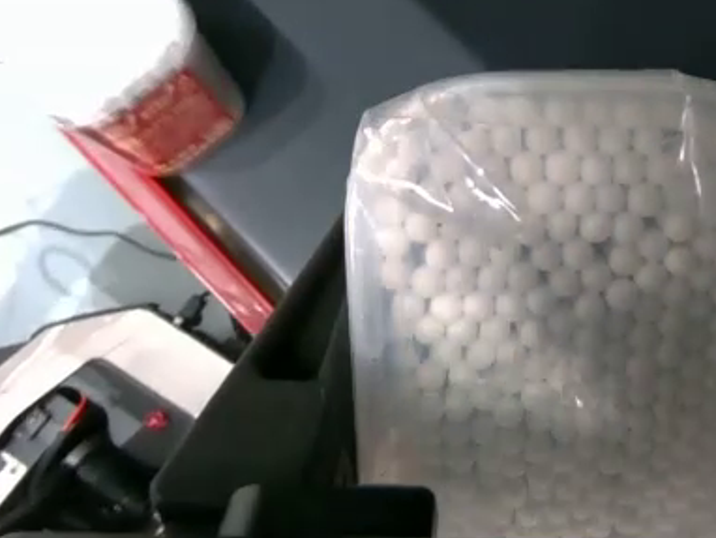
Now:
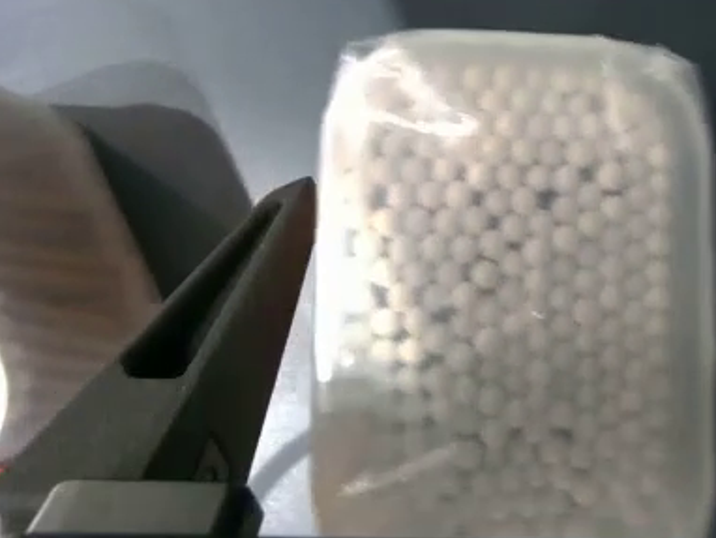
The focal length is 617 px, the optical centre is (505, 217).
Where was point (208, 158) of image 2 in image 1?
[232, 5]
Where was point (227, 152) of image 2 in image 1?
[242, 0]
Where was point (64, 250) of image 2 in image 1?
hidden
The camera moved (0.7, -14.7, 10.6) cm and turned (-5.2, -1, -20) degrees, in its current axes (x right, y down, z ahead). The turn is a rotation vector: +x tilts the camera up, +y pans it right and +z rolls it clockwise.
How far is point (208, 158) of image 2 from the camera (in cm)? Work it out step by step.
Match in image 1: (232, 5)
Lens distortion: small
Without the rotation = (232, 5) rotated by (5.2, 1, 20) degrees = (335, -140)
Shift in y = -140 − 158 = -298 px
Pixels from centre = -140 − 217 = -357 px
Depth = (focal length × move down − pixels from centre × move ahead) / shift = (617 × (-14.7) − (-357) × 10.6) / (-298) = (-9069.9 − (-3784.2)) / (-298) = -5285.7 / (-298) = 17.7 cm
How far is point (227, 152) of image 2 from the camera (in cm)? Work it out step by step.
Match in image 1: (242, 0)
Lens distortion: small
Without the rotation = (242, 0) rotated by (5.2, 1, 20) degrees = (346, -142)
Shift in y = -142 − 152 = -294 px
Pixels from centre = -142 − 217 = -359 px
Depth = (focal length × move down − pixels from centre × move ahead) / shift = (617 × (-14.7) − (-359) × 10.6) / (-294) = (-9069.9 − (-3805.4)) / (-294) = -5264.5 / (-294) = 17.9 cm
